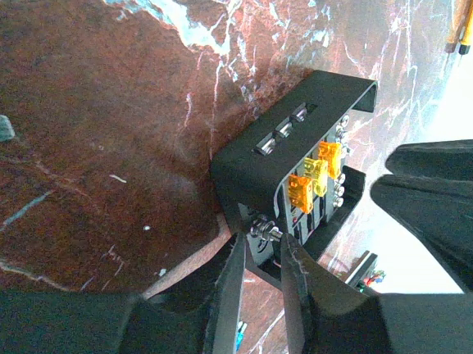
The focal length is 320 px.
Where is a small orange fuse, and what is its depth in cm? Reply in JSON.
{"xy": [299, 184], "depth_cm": 13.2}
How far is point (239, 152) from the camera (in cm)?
12.6
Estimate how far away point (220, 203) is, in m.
0.141
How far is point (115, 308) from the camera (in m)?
0.035
